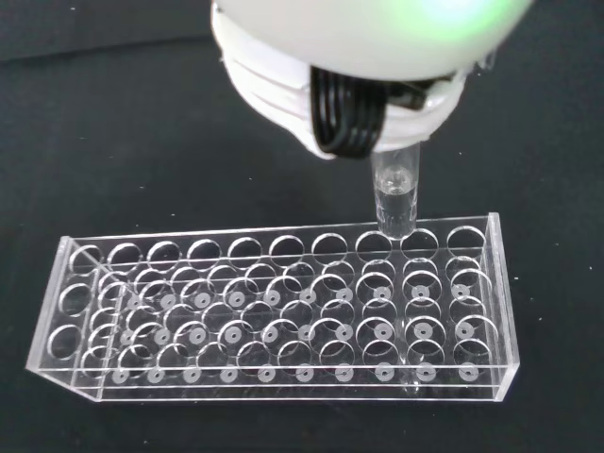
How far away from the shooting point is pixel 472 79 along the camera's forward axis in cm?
44.0

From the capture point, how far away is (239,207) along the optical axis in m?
0.420

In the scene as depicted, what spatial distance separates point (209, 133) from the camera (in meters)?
0.459

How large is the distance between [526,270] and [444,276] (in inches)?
1.95

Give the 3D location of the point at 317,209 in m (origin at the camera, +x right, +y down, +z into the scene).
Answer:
(0.009, -0.013, 0.407)

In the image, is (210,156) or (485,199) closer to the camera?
(485,199)

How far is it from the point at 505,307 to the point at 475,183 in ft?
0.460

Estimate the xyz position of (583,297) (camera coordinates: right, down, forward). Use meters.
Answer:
(0.166, 0.042, 0.346)

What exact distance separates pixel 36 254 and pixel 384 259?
0.257 meters

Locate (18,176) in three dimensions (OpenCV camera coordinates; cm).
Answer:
(-23.2, -4.2, 47.2)

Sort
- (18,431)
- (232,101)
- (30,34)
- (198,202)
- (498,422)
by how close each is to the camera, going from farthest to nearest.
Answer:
1. (30,34)
2. (232,101)
3. (198,202)
4. (18,431)
5. (498,422)

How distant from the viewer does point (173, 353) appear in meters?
0.370

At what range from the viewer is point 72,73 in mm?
521

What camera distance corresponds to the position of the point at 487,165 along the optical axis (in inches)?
15.79

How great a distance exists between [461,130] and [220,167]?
181 millimetres

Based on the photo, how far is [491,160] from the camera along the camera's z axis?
15.83 inches

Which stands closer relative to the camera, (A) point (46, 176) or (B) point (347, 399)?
(B) point (347, 399)

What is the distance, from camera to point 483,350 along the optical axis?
13.27 inches

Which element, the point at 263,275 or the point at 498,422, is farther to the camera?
the point at 263,275

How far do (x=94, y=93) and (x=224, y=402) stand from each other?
30.0cm

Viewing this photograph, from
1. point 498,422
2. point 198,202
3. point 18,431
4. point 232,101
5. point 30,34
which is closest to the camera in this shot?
point 498,422

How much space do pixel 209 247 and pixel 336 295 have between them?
98 mm

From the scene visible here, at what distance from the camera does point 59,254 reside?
1.106 feet
